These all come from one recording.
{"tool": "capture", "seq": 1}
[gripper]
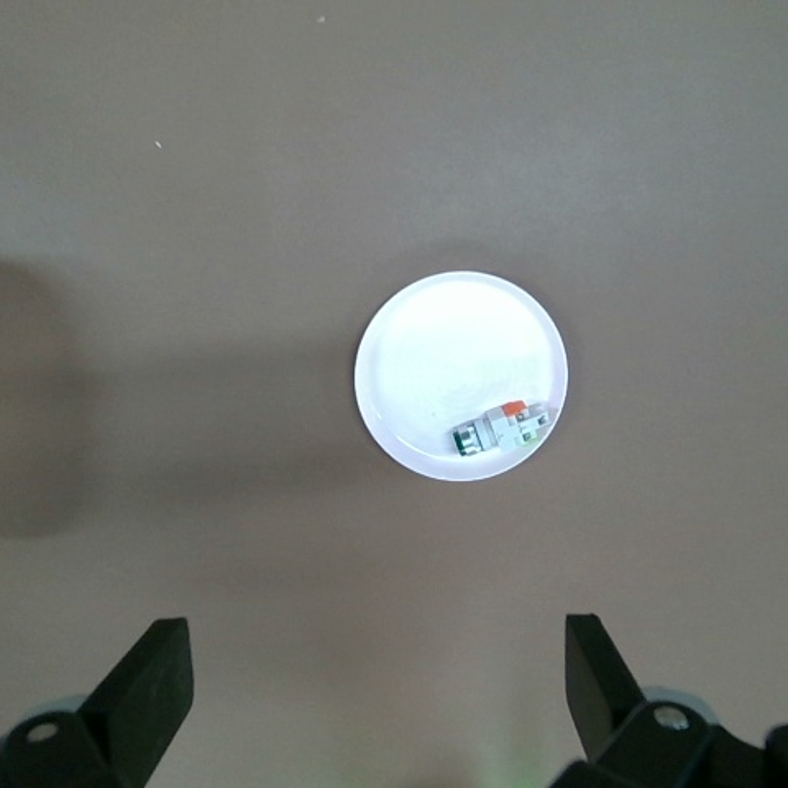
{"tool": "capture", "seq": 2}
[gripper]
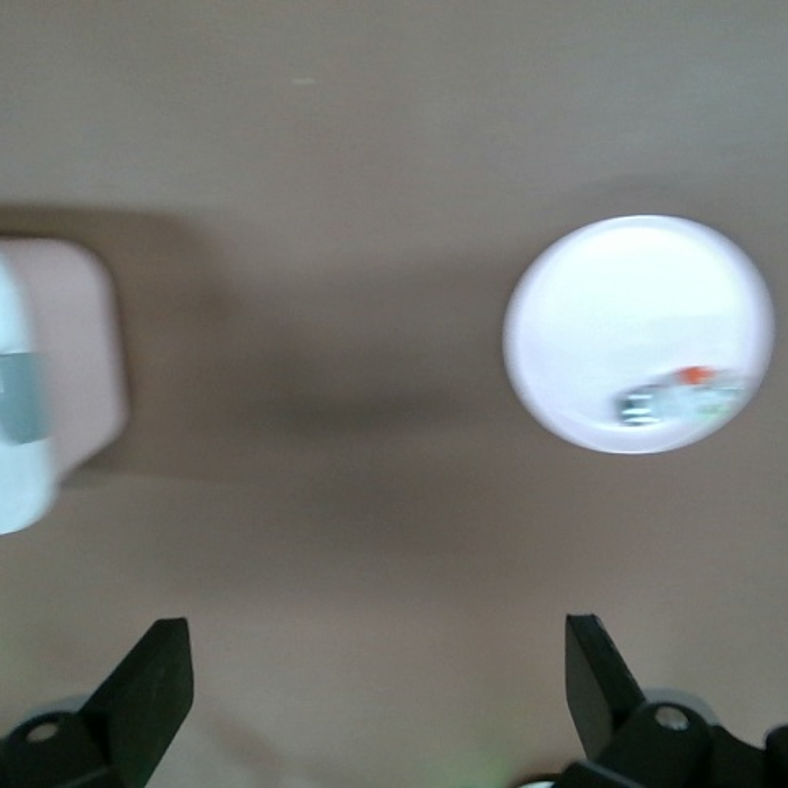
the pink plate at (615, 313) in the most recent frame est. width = 204 millimetres.
